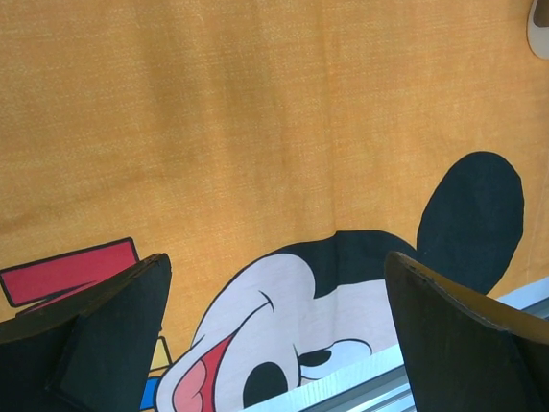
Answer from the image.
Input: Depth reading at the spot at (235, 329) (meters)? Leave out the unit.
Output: 0.284
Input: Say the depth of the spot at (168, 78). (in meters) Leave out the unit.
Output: 0.208
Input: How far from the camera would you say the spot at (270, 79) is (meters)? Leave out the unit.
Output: 0.228
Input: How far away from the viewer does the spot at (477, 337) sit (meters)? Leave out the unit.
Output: 0.079
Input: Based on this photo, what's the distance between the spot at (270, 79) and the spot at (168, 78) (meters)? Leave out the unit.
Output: 0.060
